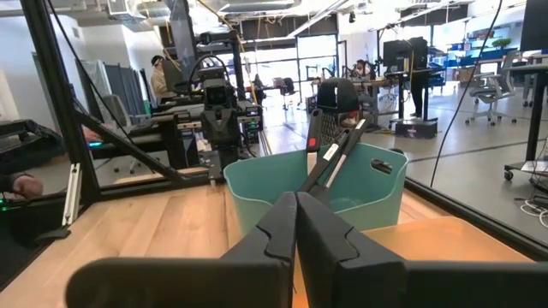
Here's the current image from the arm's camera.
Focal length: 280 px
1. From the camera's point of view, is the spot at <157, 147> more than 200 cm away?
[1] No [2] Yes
1
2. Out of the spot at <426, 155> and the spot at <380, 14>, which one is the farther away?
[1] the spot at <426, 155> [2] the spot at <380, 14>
2
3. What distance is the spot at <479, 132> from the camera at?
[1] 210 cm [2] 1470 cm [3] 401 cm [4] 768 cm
3
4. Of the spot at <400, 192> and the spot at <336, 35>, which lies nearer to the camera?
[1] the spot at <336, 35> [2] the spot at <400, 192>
2
